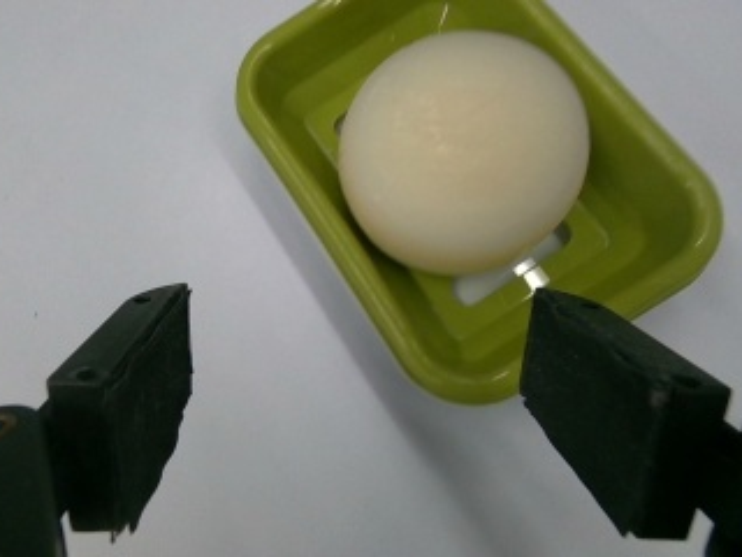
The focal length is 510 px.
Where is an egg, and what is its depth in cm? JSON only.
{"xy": [462, 133], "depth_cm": 13.0}
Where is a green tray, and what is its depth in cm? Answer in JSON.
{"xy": [641, 228], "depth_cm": 14.7}
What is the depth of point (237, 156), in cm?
19.0
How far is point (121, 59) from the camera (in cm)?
20.8
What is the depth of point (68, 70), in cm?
21.2
